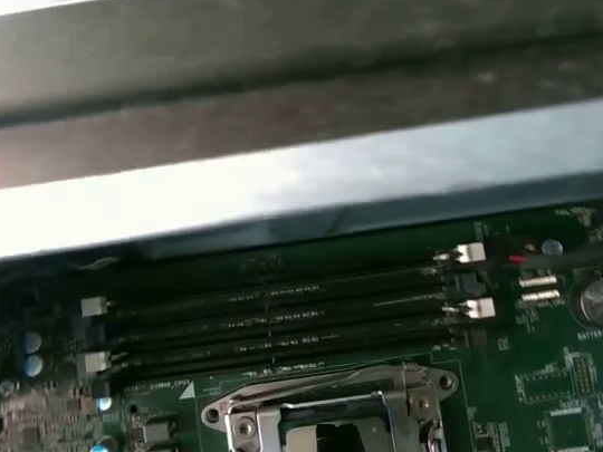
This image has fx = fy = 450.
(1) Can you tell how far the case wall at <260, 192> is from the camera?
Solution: 3.4 cm.
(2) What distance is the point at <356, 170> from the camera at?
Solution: 3.4 cm.
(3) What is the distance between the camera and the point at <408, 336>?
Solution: 17.6 cm.
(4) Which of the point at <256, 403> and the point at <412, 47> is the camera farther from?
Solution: The point at <256, 403>.
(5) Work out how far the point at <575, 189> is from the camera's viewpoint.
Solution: 16.6 cm.
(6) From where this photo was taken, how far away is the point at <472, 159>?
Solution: 3.4 cm.
